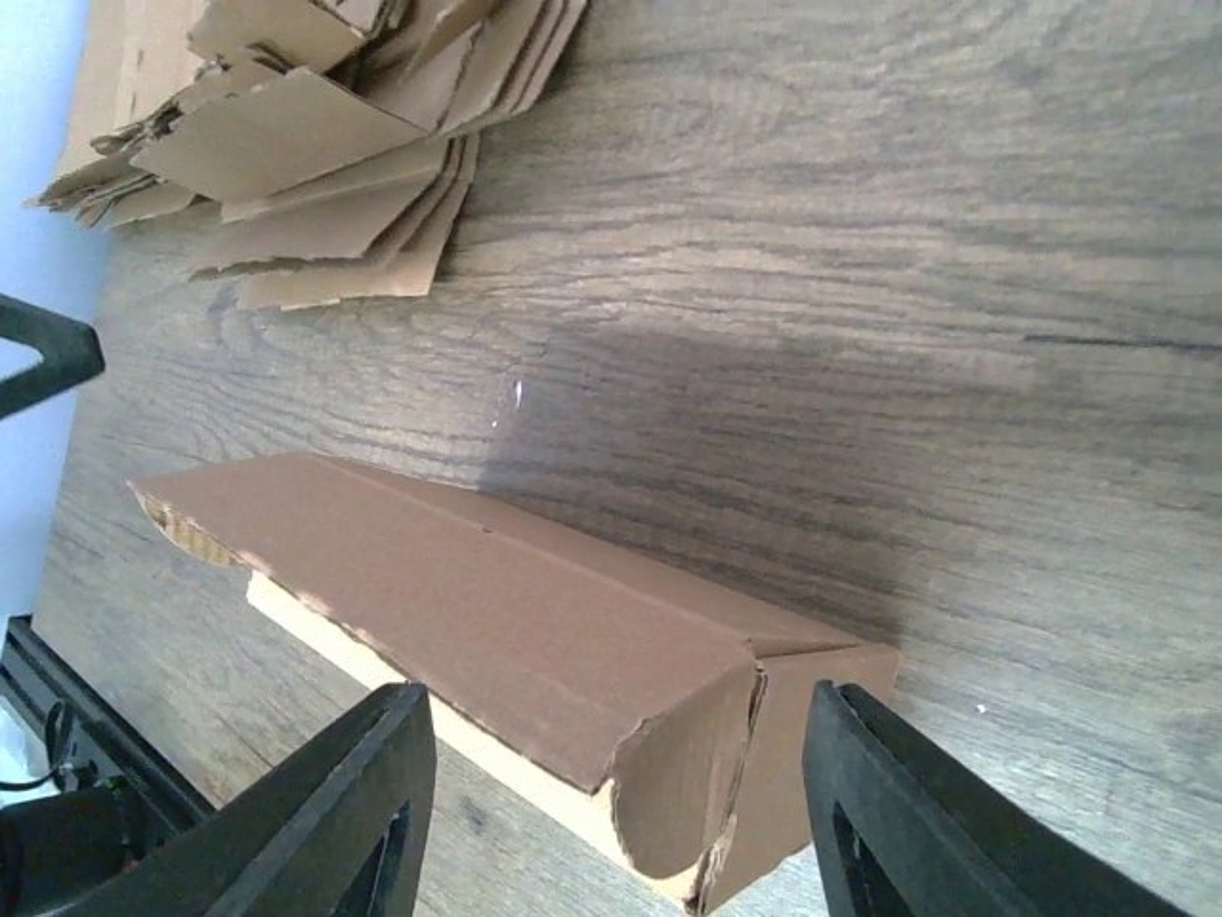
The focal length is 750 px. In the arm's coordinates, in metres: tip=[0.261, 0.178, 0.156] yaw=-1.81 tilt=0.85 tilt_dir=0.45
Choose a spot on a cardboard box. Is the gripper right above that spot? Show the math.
Cardboard box: pixel (631, 692)
Going straight down, the gripper lands at: (918, 654)
Gap right in the image ≈ -0.016 m
Gap up in the image ≈ 0.000 m
Image right, in the arm's axes = (cos(yaw), sin(yaw)) = (cos(-1.81), sin(-1.81)) = (-0.237, -0.972)
Image up, in the arm's axes = (-sin(yaw), cos(yaw)) = (0.972, -0.237)
Move = gap right × image right + gap up × image up = -0.016 × (-0.237, -0.972) + 0.000 × (0.972, -0.237) = (0.004, 0.016) m
Goal = tip + move = (0.261, 0.178) + (0.004, 0.016) = (0.265, 0.194) m
Length of the move = √(0.004² + 0.016²) = 0.016 m
Lined up (within 0.02 m)? 0.016 < 0.02, so yes
